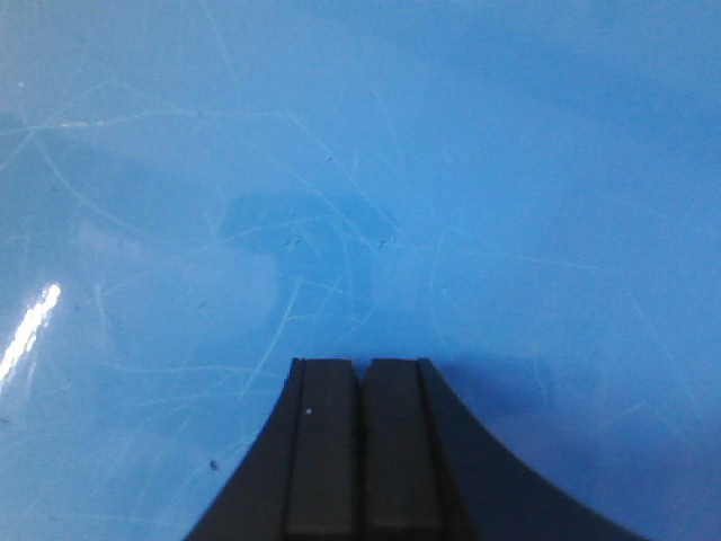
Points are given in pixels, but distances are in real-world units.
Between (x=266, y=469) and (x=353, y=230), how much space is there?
0.061 meters

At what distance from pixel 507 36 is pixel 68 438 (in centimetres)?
13.5

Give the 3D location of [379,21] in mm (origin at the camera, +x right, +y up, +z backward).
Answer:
(5, 53, -130)

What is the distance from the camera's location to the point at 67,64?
0.128m

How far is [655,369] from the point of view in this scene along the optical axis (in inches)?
5.04

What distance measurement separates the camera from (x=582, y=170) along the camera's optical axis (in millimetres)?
130

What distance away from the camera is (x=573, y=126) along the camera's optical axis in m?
0.130

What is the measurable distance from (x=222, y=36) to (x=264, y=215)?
42mm

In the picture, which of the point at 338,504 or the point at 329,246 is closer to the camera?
the point at 338,504

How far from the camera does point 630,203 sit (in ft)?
0.426

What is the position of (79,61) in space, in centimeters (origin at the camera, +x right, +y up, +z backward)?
(-6.4, 4.3, -12.8)

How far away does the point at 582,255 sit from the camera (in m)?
0.129

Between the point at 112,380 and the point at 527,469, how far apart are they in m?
0.092

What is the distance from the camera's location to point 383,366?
109 mm

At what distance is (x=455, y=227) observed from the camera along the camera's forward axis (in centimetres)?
12.9

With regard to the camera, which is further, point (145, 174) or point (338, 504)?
point (145, 174)

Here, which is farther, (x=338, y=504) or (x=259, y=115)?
(x=259, y=115)

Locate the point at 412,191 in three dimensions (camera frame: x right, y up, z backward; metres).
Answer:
(0.012, 0.014, -0.129)

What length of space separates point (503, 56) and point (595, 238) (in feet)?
0.155

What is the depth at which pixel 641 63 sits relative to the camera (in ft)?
0.428
